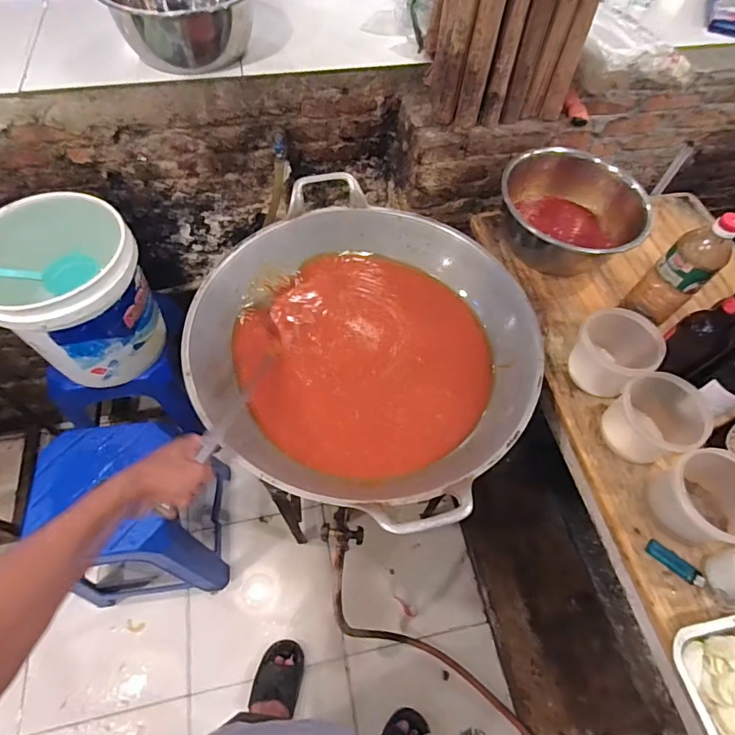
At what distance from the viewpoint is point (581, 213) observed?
950 mm

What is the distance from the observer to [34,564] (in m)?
0.389

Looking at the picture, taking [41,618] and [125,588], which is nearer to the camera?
[41,618]

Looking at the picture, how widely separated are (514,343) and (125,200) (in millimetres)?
900

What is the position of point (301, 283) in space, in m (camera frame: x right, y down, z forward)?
(-0.132, -0.168, 0.915)

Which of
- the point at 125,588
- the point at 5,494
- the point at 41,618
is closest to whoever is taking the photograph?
the point at 41,618

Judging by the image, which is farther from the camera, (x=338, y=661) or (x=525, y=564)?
(x=525, y=564)

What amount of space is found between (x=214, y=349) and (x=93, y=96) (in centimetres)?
53.6

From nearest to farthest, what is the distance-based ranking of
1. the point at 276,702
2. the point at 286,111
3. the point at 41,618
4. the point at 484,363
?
the point at 41,618, the point at 484,363, the point at 286,111, the point at 276,702

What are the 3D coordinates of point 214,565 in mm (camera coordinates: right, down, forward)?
(-398, 512, 1220)

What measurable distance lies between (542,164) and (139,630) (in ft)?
4.877

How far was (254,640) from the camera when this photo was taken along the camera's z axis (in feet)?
4.074

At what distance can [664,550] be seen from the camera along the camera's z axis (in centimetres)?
67.9

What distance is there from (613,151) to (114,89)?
120.0cm

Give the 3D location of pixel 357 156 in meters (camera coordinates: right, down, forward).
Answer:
(-0.023, -0.482, 1.045)

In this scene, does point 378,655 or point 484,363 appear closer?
point 484,363

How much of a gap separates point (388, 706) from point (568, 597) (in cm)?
56.2

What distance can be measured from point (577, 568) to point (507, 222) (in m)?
0.983

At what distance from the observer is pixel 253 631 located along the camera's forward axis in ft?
4.098

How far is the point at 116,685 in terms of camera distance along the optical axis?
1180mm

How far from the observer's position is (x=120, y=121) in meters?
0.891

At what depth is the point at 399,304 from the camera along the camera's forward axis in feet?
3.010

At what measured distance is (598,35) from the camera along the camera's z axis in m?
0.871
